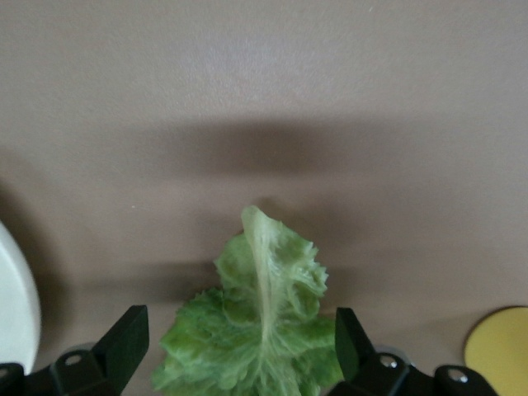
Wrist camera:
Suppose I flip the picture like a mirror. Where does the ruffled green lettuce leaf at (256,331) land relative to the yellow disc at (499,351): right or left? Right
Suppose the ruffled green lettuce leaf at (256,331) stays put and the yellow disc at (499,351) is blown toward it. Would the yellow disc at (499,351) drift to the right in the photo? No
